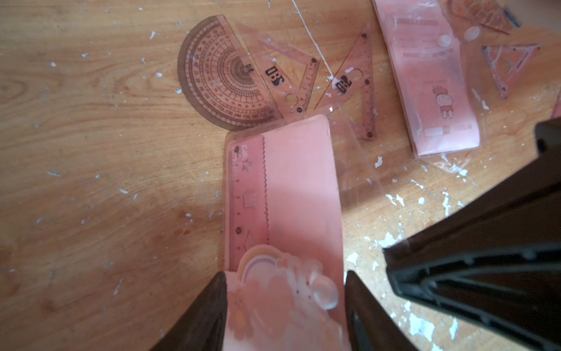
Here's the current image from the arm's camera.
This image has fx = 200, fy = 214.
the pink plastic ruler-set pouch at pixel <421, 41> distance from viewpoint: 20.3 cm
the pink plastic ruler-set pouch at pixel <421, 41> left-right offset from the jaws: 14.3 cm right
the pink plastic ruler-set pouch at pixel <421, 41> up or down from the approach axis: up
